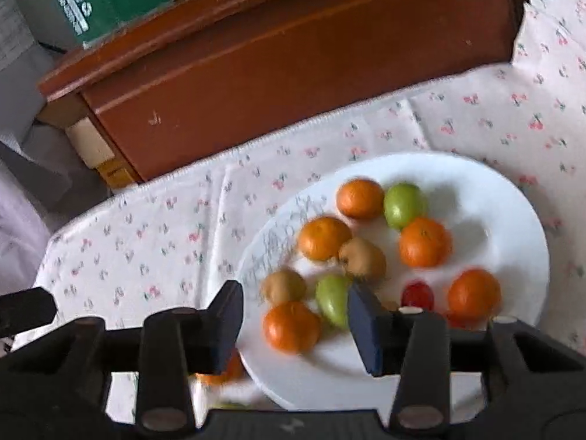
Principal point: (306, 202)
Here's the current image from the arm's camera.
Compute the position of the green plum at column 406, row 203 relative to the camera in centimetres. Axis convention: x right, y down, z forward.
7.3, 0.9, 27.2
